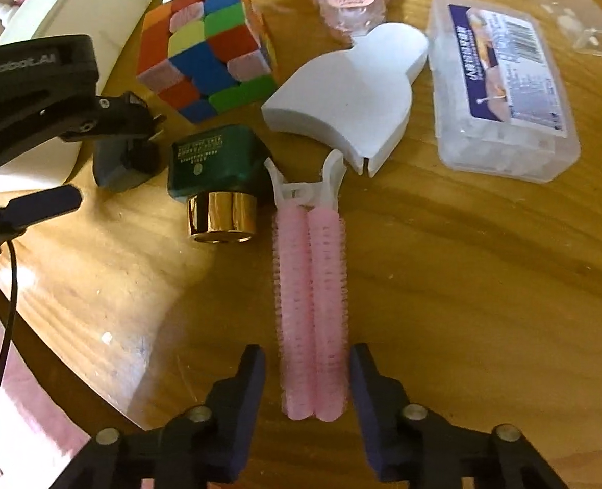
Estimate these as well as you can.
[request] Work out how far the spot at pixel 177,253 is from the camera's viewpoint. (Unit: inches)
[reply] 6.1
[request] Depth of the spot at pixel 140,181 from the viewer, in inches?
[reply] 6.4
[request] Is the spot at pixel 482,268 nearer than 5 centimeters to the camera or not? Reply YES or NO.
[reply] NO
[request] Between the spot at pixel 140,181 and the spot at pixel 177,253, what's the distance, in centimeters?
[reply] 5.1
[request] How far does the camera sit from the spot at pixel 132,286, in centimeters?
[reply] 15.9
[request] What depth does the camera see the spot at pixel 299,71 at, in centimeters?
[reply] 12.7
